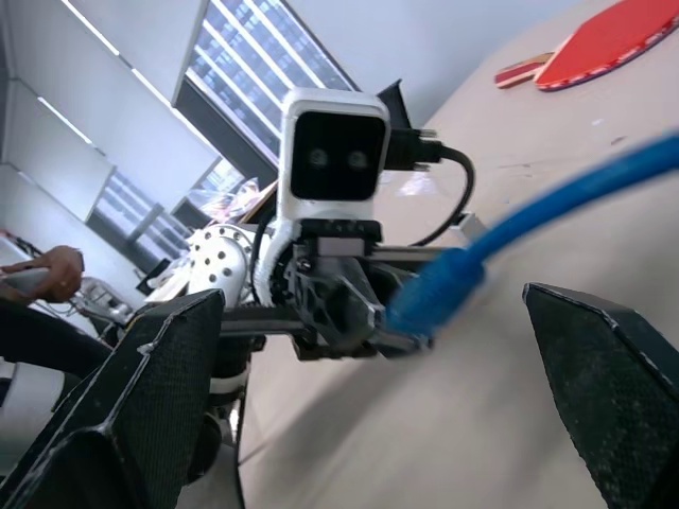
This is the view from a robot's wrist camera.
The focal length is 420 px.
The spot at pixel column 651, row 159 vs the spot at pixel column 326, row 172: is the first one nearer the camera?

yes

How far is the spot at pixel column 651, row 159 away from the spot at pixel column 380, row 425 in inches? Number only.

9.3

how far away is the spot at pixel column 35, row 384 from the camera in this shot
Report lengths in inches. Number only.

11.5

What's the depth of the spot at pixel column 640, row 429 in this frame in inches? Number only.

2.5

How much extra depth does the spot at pixel column 380, row 425 have over the spot at pixel column 277, row 271 in inches? Number only.

2.5

Estimate the camera's range to the spot at pixel column 290, row 228. Report lengths in inches. Number only.

7.9

